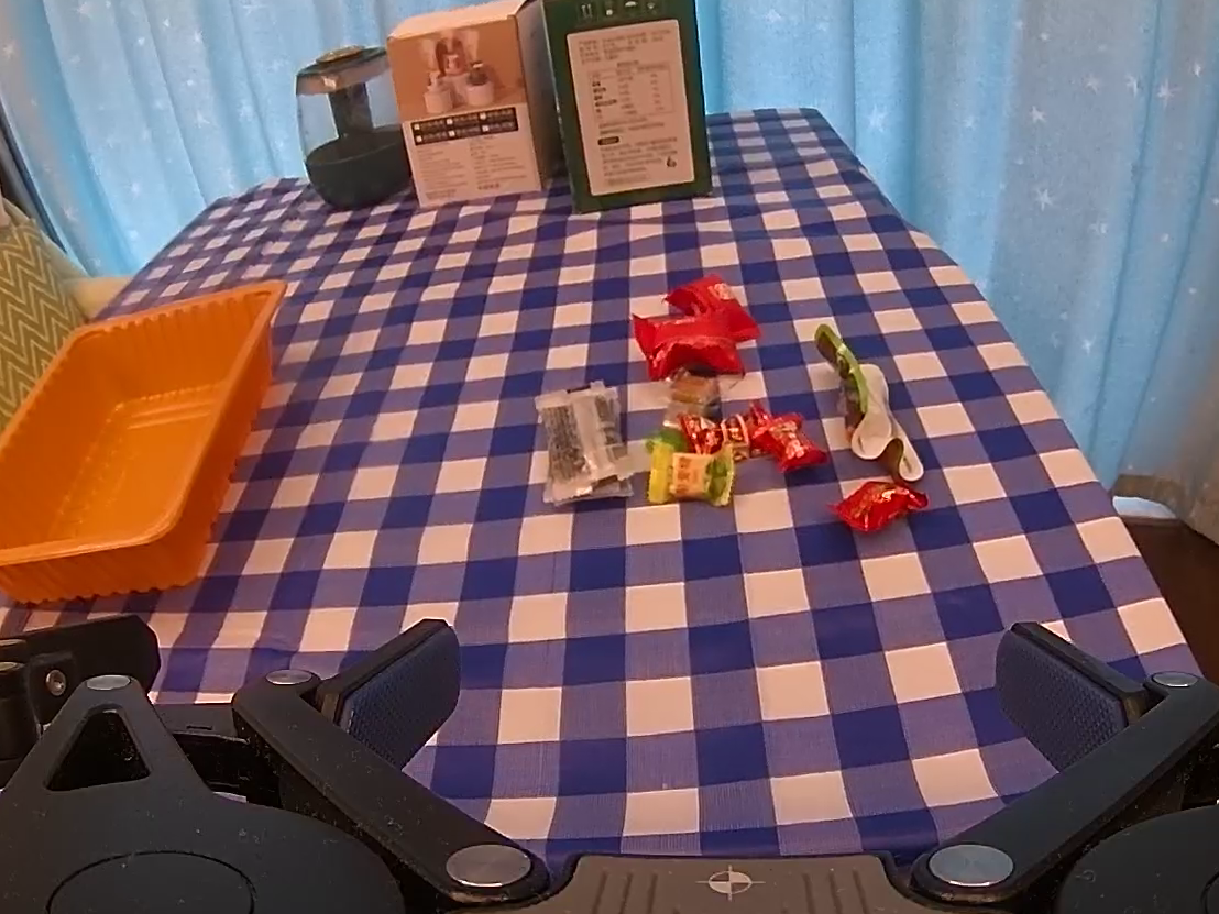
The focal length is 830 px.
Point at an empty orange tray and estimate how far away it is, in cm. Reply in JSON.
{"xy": [116, 458], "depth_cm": 49.1}
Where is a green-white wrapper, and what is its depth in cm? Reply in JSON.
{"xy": [869, 403], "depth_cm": 44.0}
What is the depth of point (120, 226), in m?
1.252
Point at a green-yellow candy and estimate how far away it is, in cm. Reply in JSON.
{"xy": [693, 480], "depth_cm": 42.6}
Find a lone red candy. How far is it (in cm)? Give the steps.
Pixel: (880, 507)
Endpoints: (842, 522), (910, 487)
Span in the image = √((910 - 842)² + (522 - 487)²) = 76 px
Actual span ≈ 3.8 cm
Distance = focal length × actual span / span in the image = 830 × 3.8 / 76 = 41.5 cm
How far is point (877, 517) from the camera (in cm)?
39.3
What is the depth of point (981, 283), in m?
1.090
